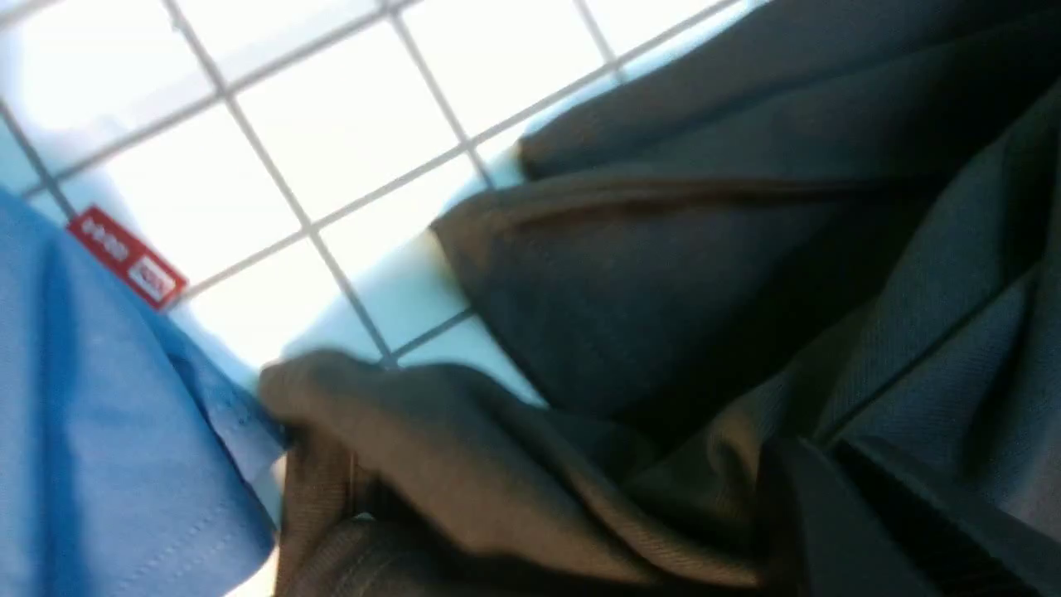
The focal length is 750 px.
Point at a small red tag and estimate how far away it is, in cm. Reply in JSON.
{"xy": [128, 256], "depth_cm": 18.1}
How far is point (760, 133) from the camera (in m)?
0.203
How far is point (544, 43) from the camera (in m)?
0.199
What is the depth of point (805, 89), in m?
0.205
